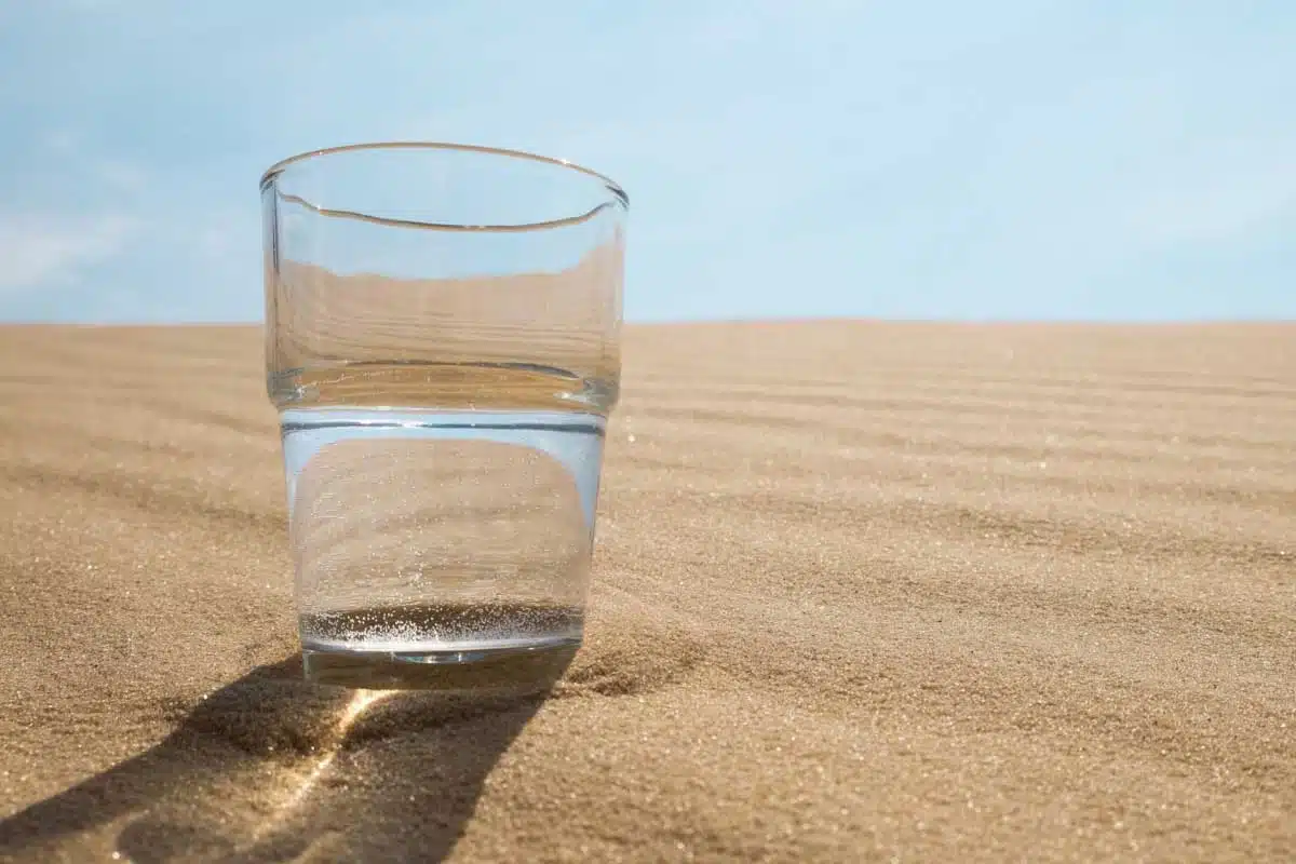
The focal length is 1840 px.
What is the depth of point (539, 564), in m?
0.424
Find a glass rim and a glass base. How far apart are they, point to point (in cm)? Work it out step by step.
Glass rim: at (456, 149), depth: about 42.0 cm
Glass base: at (442, 666), depth: about 41.2 cm
Difference in the image plane: about 11.7 cm
Depth difference = 42.0 - 41.2 = 0.8 cm
Total distance = sqrt(difference in the image plane^2 + depth difference^2) = sqrt(11.7^2 + 0.8^2) = 11.7 cm
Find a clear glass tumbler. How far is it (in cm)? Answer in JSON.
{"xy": [440, 403], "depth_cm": 41.3}
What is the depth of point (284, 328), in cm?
42.5
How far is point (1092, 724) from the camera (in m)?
0.406
